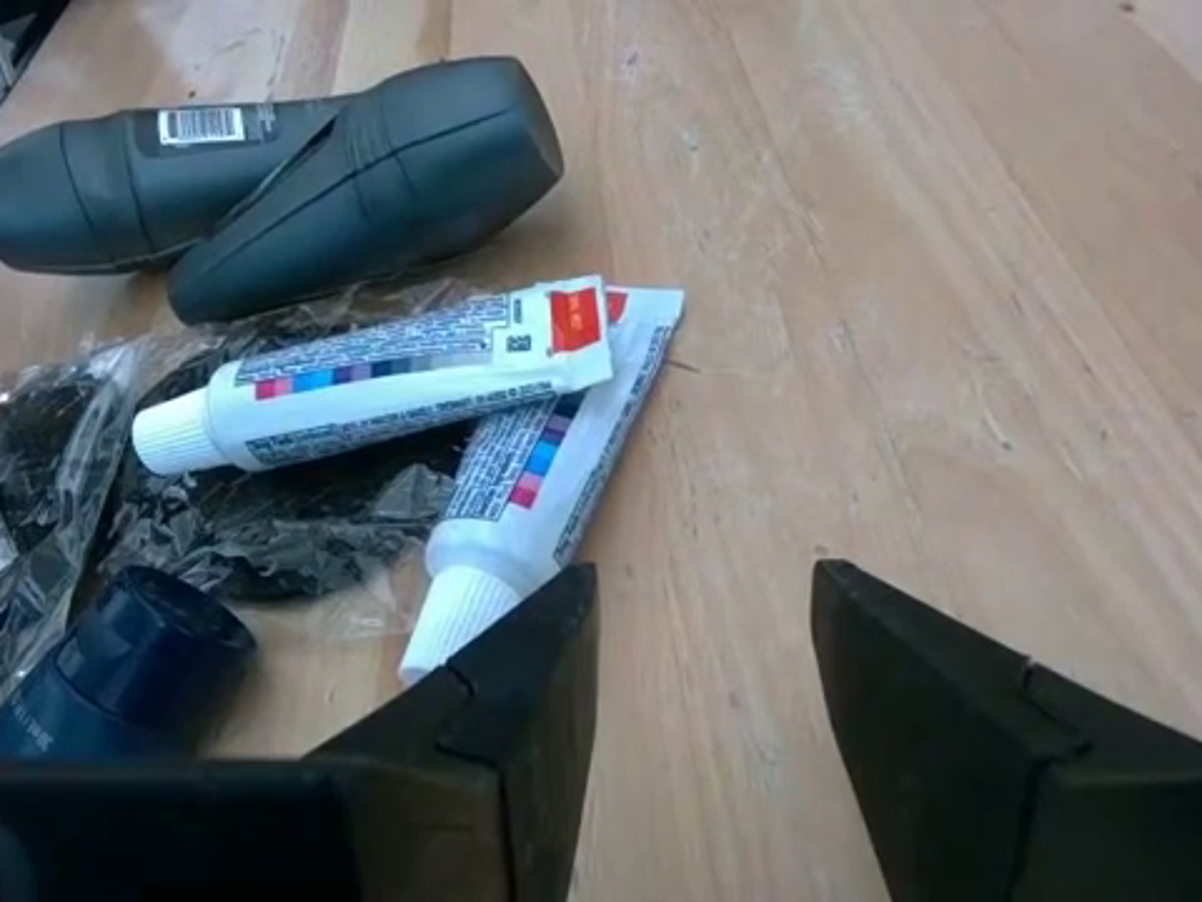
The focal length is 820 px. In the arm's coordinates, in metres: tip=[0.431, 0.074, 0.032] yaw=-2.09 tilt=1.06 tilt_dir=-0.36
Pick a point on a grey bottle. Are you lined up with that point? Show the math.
Grey bottle: pixel (171, 174)
Where the gripper would land if lowered straight down: (743, 689)
Error right in the picture: about -0.143 m
Error up in the picture: about 0.153 m
Picture right, in the arm's axes = (cos(yaw), sin(yaw)) = (cos(-2.09), sin(-2.09)) = (-0.496, -0.868)
Picture up, in the arm's axes = (-sin(yaw), cos(yaw)) = (0.868, -0.496)
Move = error right * picture right + error up * picture up = -0.143 * (-0.496, -0.868) + 0.153 * (0.868, -0.496) = (0.204, 0.048) m
Goal = tip + move = (0.431, 0.074) + (0.204, 0.048) = (0.635, 0.122) m
Distance to move = sqrt(0.204^2 + 0.048^2) = 0.210 m
Lined up (within 0.02 m)? 0.210 >= 0.02, so no
